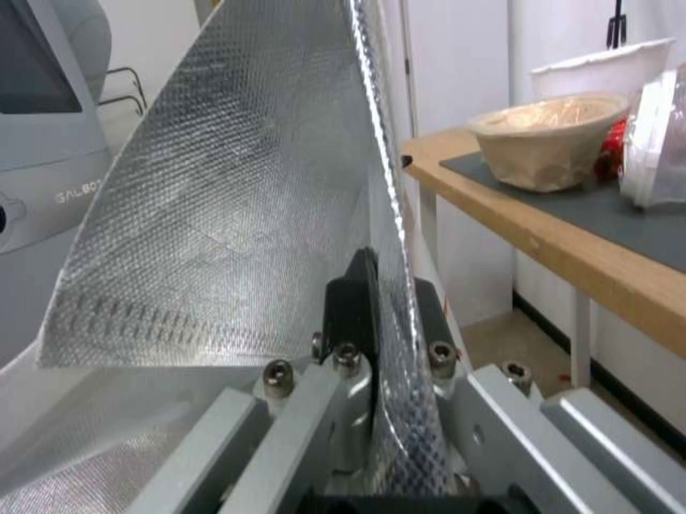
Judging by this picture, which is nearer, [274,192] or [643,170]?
[274,192]

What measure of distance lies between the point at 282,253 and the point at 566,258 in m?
0.230

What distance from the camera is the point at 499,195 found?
1.388 ft

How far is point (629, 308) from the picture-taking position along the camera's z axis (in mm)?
219

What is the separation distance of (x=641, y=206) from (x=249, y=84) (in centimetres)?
32.7

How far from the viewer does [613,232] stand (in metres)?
0.282

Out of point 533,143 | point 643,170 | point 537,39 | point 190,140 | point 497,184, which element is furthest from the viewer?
point 537,39

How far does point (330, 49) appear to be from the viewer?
0.156 metres

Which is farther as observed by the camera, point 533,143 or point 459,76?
point 459,76

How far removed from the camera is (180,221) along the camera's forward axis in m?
0.163

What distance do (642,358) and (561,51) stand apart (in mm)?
721

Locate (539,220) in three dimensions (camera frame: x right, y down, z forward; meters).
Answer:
(0.190, -0.029, 0.335)

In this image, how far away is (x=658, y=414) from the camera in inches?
37.22

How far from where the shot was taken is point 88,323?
15.2 centimetres

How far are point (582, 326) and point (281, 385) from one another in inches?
49.91

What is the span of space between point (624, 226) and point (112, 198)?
1.190 feet

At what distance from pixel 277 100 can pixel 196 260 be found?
0.071m

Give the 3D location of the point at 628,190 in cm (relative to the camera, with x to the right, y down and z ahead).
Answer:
(24.3, -4.6, 29.4)

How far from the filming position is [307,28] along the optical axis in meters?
0.152

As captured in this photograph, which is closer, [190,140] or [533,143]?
[190,140]

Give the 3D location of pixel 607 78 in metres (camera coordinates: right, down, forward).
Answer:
(0.426, -0.223, 0.555)

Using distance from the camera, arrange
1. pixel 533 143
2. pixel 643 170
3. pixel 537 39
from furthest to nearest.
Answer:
pixel 537 39 → pixel 533 143 → pixel 643 170

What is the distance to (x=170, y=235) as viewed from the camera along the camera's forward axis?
6.40 inches
